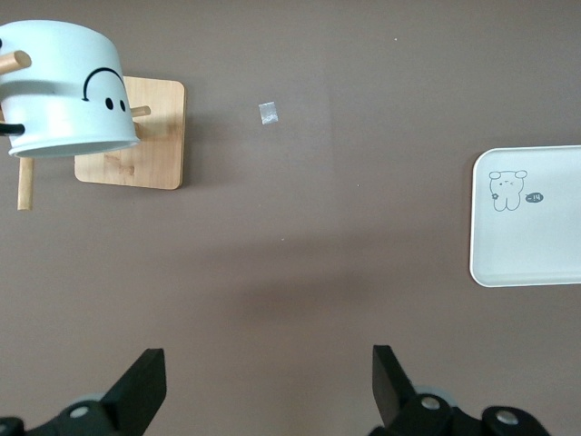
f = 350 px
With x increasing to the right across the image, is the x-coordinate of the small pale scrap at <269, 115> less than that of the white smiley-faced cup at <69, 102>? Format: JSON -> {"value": "no"}
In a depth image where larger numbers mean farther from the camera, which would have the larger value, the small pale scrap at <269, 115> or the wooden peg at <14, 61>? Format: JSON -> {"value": "the small pale scrap"}
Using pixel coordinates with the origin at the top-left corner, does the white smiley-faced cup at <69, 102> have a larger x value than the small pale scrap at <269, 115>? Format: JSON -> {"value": "no"}
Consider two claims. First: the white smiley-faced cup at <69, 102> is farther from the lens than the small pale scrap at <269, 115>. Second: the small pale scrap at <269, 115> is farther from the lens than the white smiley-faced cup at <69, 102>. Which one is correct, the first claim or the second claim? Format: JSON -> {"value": "the second claim"}
